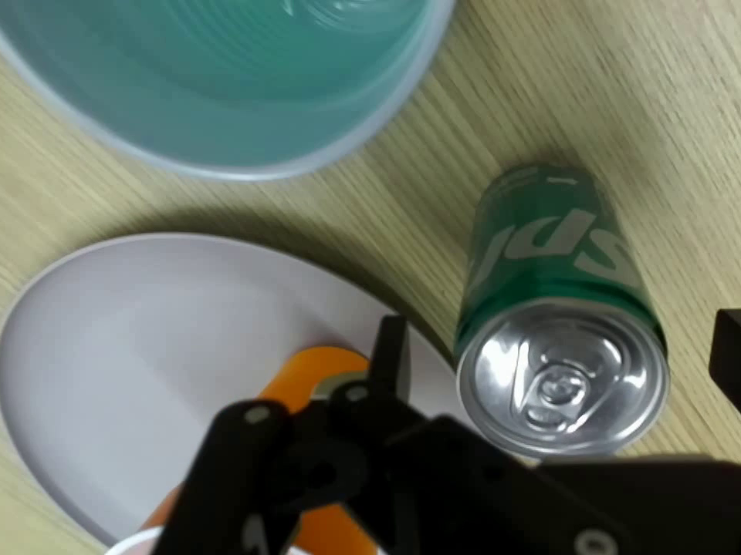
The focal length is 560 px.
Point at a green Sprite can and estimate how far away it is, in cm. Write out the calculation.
Location: (561, 344)
Edges: (461, 314), (651, 306)
Apparent span = √((651 - 461)² + (314 - 306)²) = 190 px
Real span ≈ 4.8 cm
Depth = focal length · real span / apparent span = 560 · 4.8 / 190 = 14.1 cm
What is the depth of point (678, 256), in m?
0.24
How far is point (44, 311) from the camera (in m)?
0.27
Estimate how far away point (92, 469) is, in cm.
33.0
